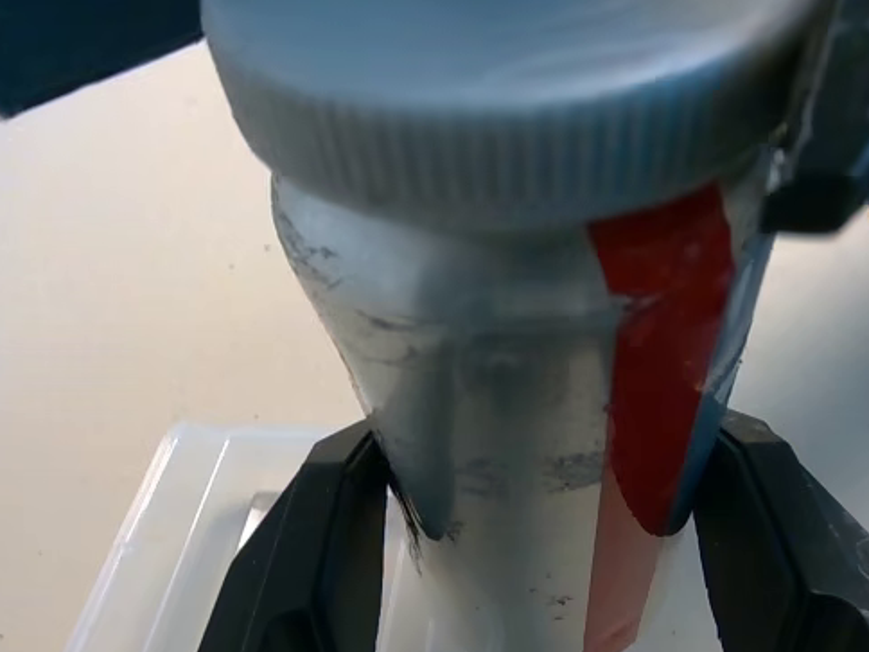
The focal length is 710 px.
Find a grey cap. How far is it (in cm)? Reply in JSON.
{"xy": [489, 101], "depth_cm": 5.5}
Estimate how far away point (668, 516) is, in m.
0.112
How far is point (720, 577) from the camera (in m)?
0.111
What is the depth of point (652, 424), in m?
0.087
